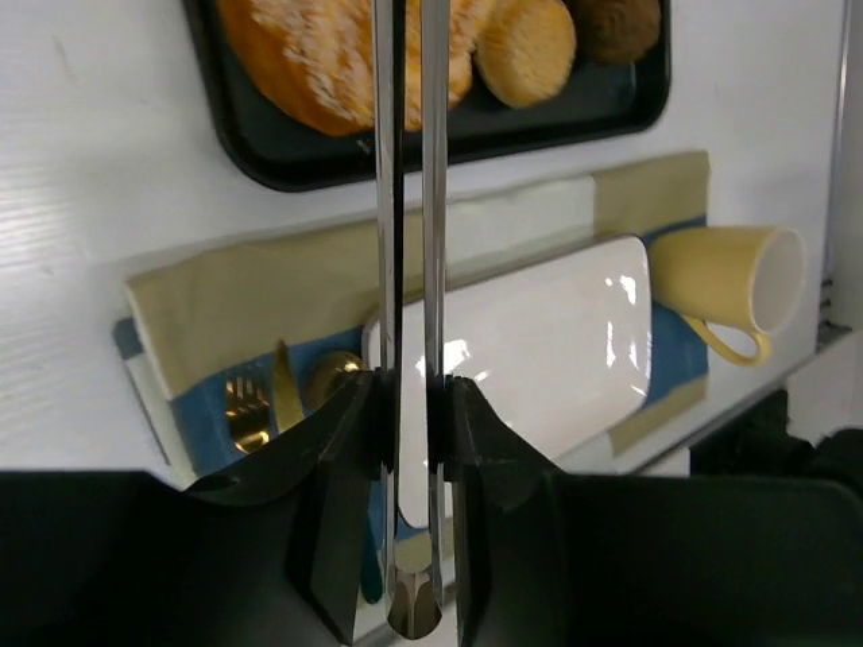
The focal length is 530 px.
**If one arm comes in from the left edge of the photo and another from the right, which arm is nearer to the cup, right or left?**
Right

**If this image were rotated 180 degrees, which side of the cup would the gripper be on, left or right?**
Right

